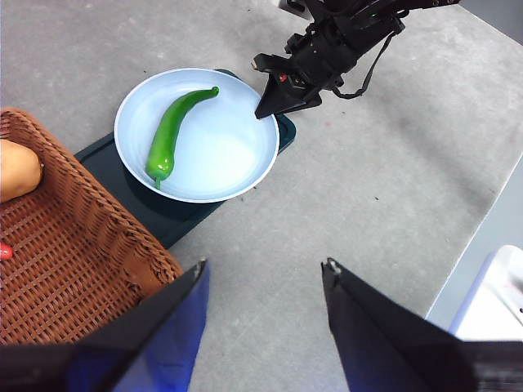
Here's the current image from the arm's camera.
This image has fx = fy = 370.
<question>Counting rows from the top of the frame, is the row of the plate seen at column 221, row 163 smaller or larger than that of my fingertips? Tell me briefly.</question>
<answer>The row number is smaller for the plate seen at column 221, row 163.</answer>
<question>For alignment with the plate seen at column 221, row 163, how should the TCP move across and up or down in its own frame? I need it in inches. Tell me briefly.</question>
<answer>Move 2.3 in to the left and 2.2 in down.</answer>
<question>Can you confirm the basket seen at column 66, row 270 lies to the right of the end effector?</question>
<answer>No</answer>
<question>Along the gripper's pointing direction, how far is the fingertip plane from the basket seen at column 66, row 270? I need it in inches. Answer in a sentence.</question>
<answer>The approach-axis offset between the TCP and the basket seen at column 66, row 270 is 8.3 in.</answer>
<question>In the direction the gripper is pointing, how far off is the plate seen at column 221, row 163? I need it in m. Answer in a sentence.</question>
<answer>The remaining forward travel before the fingers are even with the plate seen at column 221, row 163 is 0.350 m.</answer>
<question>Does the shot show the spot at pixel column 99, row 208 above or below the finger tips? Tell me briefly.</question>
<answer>In the shot, the spot at pixel column 99, row 208 is above the finger tips.</answer>
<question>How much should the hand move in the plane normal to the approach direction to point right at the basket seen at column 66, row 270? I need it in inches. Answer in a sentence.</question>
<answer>It's 7.9 in to the left and 5.1 in down in the gripper's frame.</answer>
